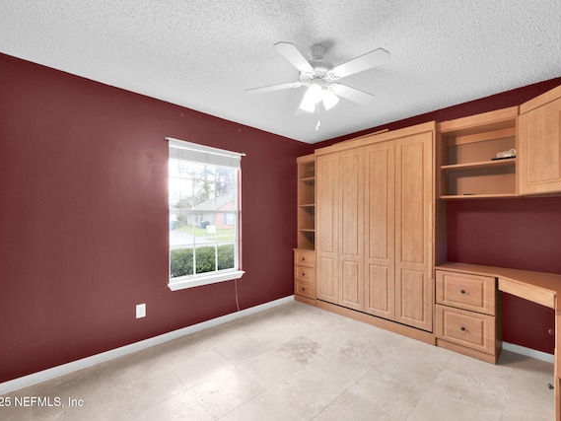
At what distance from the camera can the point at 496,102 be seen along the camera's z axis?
2.65 meters

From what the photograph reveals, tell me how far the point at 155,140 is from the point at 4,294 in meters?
1.81

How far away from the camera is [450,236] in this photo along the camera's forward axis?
2.99m

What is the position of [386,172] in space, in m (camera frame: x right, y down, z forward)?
(1.31, -0.47, 3.08)

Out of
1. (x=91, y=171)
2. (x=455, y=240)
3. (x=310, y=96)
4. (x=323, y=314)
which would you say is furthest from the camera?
(x=323, y=314)

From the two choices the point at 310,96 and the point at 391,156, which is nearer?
the point at 310,96

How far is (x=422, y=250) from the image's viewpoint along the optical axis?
2781 mm

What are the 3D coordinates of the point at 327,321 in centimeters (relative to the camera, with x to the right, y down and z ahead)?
(63, 146, 332)

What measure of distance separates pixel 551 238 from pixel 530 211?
291mm

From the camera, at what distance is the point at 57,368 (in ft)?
7.52

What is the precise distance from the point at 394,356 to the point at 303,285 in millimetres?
1800

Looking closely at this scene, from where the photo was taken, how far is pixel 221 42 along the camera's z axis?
1.89 metres

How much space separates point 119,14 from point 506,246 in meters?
3.88

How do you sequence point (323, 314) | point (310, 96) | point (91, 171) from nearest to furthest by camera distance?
point (310, 96) → point (91, 171) → point (323, 314)

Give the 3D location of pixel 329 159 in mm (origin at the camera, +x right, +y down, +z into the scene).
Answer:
(739, -758, 3749)

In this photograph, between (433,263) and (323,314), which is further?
(323,314)

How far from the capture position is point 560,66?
2.10 m

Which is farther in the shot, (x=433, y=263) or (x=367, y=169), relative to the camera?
(x=367, y=169)

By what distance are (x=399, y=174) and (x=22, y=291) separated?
3.78 meters

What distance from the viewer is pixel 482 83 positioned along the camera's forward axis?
2.42 m

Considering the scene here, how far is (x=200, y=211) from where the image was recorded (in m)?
3.25

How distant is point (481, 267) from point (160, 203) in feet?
11.7

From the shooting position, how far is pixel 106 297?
2557mm
